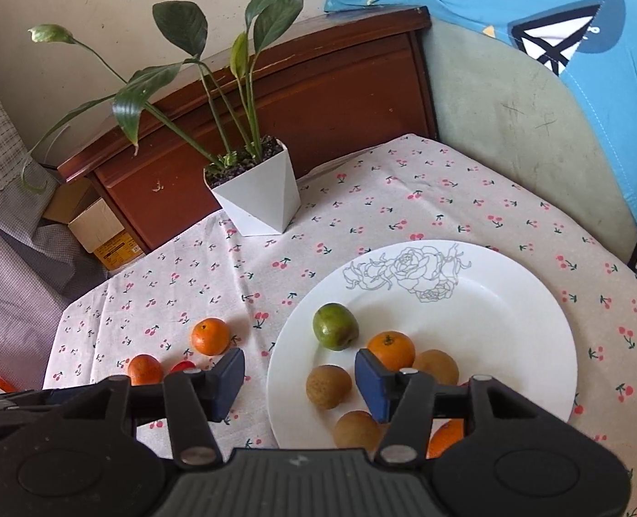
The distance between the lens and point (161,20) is 27.9 cm.
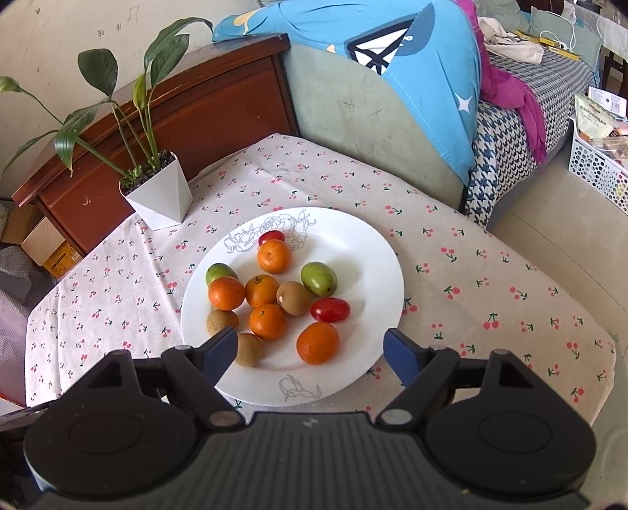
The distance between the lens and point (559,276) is 54.4 cm.
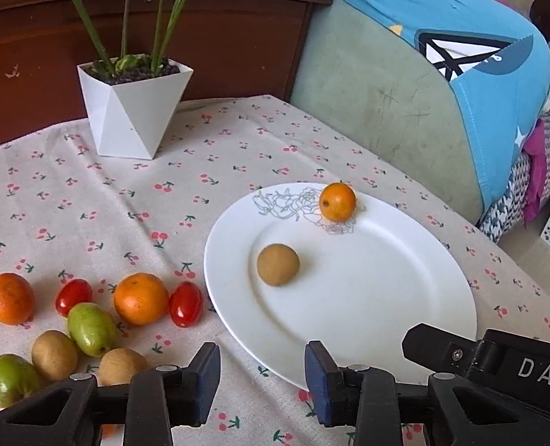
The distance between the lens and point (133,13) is 34.2 cm.
